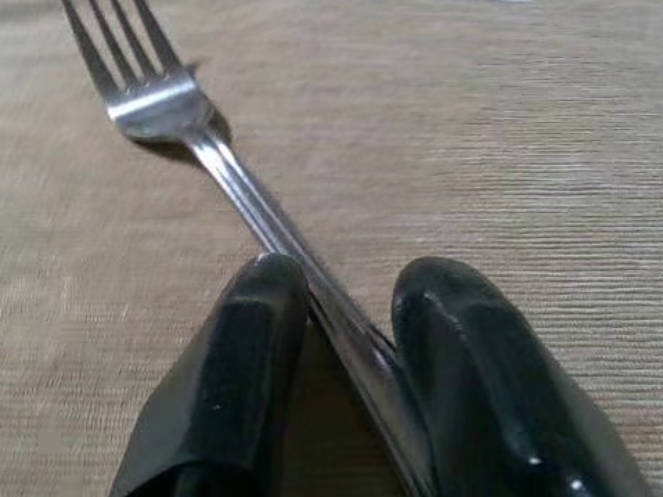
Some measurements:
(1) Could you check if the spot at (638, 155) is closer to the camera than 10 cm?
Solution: no
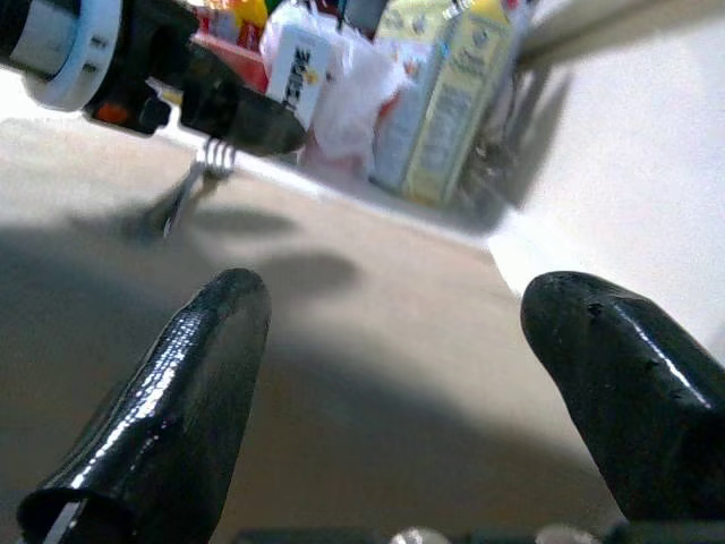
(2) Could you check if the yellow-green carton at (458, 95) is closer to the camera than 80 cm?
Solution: yes
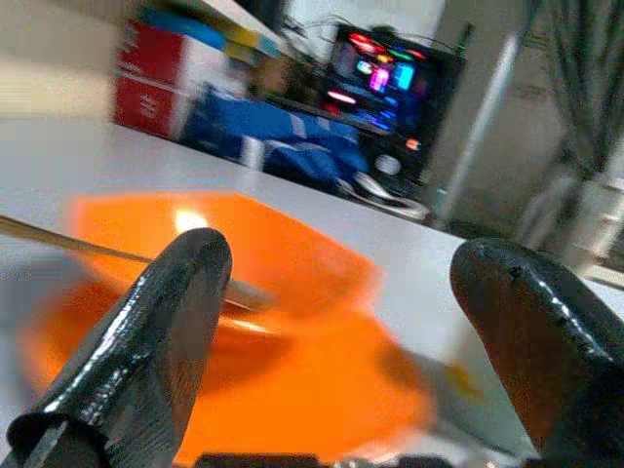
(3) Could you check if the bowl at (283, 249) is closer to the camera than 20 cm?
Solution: no
